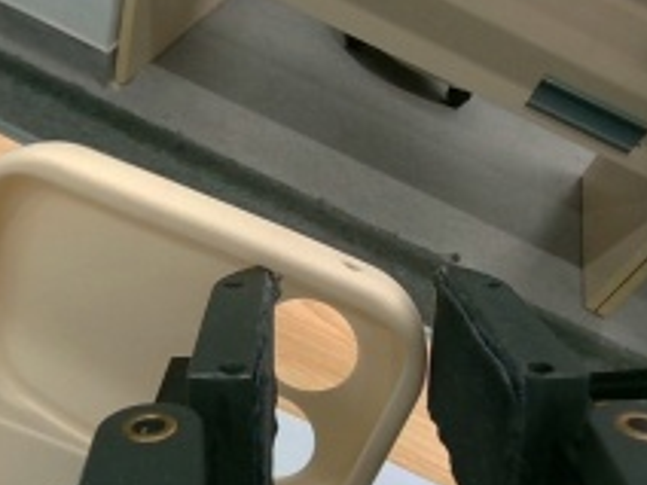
deeper of the spot at (74, 166) and the phone case at (65, 358)	the phone case at (65, 358)
camera depth of the spot at (288, 147)	5.1 feet
the spot at (373, 163) vs the spot at (102, 123) closest	the spot at (102, 123)
the spot at (526, 144) distance from lens	6.4 feet
straight-line distance the spot at (526, 144) to the phone case at (65, 358)	6.4 feet
